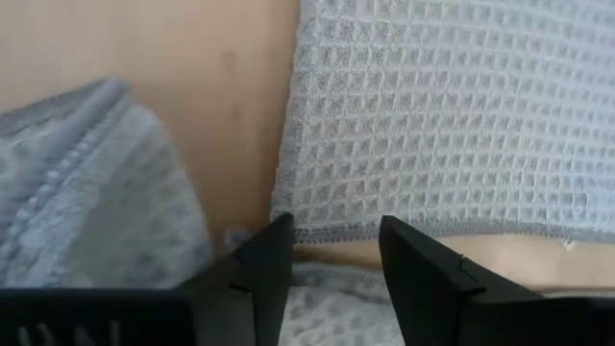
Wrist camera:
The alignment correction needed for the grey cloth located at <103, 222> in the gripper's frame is 0.07 m left and 0.01 m up.
